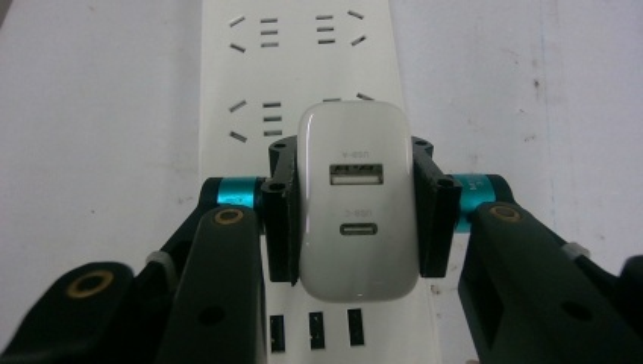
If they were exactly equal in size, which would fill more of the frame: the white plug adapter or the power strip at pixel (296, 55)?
the white plug adapter

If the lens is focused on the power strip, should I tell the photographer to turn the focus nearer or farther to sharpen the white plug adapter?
nearer

